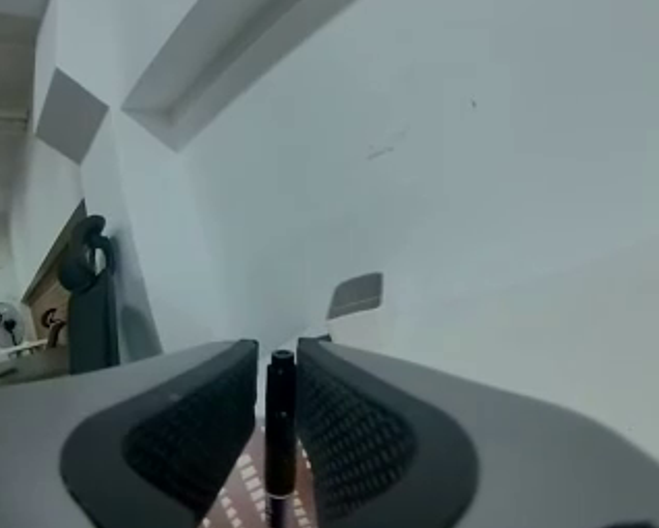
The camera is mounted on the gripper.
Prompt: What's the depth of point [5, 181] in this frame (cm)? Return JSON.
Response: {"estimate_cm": 307.0}

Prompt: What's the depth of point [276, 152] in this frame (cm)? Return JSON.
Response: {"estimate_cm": 66.6}

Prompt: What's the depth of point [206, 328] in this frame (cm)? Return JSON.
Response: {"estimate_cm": 84.1}

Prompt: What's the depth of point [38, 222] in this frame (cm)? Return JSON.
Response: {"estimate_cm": 192.1}

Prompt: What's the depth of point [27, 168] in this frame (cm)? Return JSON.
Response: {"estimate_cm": 205.7}

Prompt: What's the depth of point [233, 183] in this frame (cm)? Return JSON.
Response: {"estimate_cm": 76.0}

